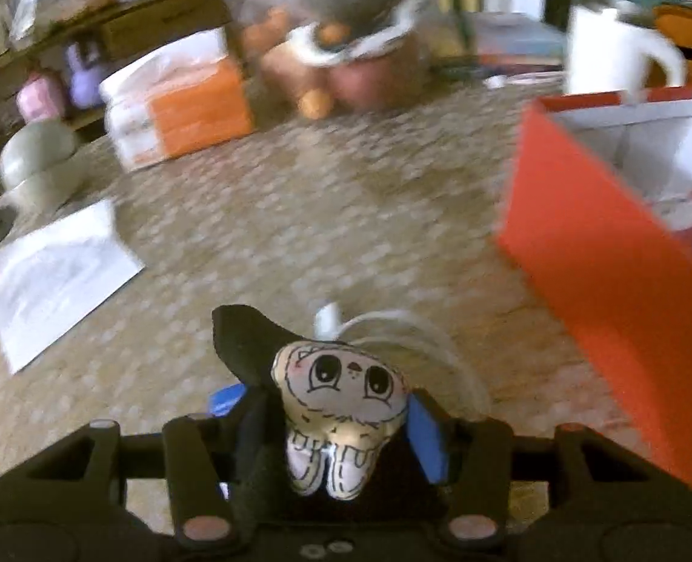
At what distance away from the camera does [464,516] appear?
0.204 ft

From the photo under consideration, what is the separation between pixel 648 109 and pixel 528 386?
21.2cm

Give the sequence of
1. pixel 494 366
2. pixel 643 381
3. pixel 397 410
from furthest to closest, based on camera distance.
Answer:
pixel 494 366 → pixel 643 381 → pixel 397 410

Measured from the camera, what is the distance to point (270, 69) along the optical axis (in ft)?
1.341

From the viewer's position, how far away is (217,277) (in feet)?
0.956

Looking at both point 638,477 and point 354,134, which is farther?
point 354,134

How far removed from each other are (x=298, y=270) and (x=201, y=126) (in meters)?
0.190

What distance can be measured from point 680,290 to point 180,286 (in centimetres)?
28.5

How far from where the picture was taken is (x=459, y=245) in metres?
0.295

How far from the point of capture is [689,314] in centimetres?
14.3

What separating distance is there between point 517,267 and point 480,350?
72 mm

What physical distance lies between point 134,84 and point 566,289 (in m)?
0.394

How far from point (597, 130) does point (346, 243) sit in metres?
0.186

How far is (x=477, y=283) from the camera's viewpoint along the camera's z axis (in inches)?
10.72

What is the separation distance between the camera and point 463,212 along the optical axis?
0.317 metres

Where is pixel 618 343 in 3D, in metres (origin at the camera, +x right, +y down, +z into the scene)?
(0.139, 0.031, 0.198)

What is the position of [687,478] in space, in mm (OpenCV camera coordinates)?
(163, 93, 153)

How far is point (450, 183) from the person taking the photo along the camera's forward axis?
0.341 metres

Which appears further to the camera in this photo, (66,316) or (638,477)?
(66,316)

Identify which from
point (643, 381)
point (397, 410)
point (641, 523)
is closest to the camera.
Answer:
point (641, 523)

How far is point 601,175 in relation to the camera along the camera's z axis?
18.0cm

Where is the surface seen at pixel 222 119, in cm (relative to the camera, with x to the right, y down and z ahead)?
(-11.3, -14.8, 38.3)
